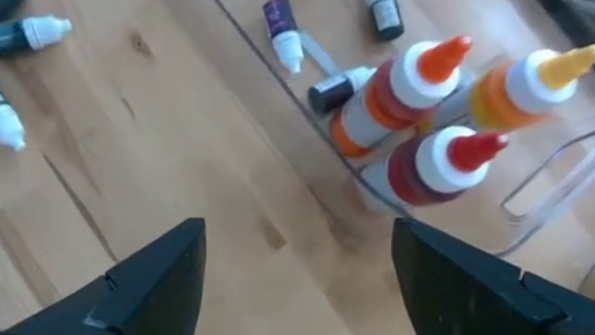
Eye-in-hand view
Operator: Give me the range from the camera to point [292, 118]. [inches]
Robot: about 11.2 inches
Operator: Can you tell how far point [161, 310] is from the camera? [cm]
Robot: about 6.8 centimetres
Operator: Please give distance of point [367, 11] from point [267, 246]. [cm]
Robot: about 18.0 centimetres
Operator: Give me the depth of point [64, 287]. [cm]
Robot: about 23.3 centimetres
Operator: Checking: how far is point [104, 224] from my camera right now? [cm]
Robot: about 24.5 centimetres
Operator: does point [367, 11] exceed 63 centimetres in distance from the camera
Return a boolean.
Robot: false
